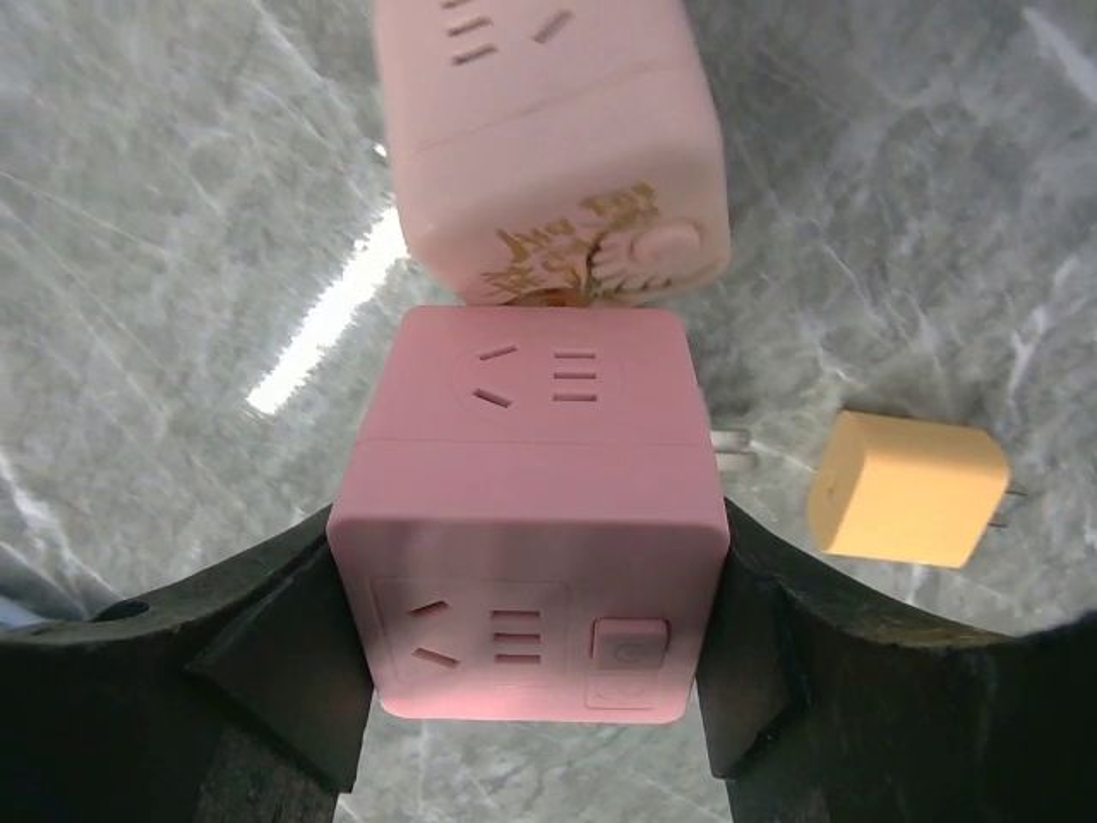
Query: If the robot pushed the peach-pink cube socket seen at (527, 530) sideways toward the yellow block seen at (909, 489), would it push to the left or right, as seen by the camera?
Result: Right.
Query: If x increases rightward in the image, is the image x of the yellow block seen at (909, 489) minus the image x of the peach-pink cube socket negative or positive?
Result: Positive.
